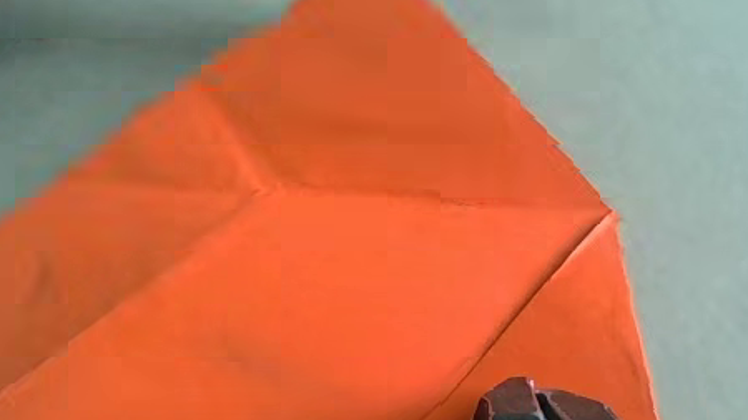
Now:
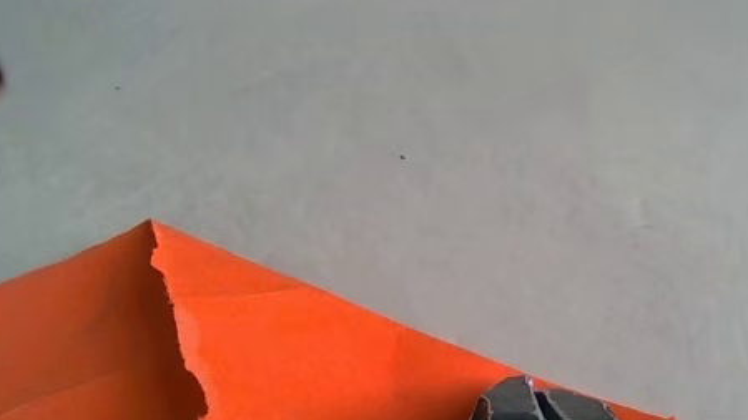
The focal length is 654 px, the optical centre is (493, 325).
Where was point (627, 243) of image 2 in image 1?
[581, 25]
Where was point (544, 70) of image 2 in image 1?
out of view
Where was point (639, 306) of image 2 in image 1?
[601, 61]
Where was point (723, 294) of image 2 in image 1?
[660, 46]
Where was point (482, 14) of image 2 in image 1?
out of view
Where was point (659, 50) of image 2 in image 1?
out of view
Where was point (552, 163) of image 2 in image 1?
out of view
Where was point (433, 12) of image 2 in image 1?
out of view
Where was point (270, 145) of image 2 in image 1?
out of view
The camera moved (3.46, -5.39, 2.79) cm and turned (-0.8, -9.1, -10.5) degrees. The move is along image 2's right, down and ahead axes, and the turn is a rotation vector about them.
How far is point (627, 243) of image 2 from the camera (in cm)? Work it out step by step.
Same point in image 1: (581, 25)
Lens distortion: small
Corrected for the turn = (581, 25) rotated by (0.8, 9.1, 10.5) degrees = (748, 33)
Parallax in y = 33 - 243 = -210 px
Pixels from centre = 33 - 325 = -292 px
Depth = (focal length * move down - pixels from centre * move ahead) / parallax = (654 * (-5.39) - (-292) * 2.79) / (-210) = (-3525.06 - (-814.68)) / (-210) = -2710.38 / (-210) = 12.9 cm
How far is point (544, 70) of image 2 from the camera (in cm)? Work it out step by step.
Same point in image 1: out of view, so can't triangulate
Depth by eye: about 15.2 cm
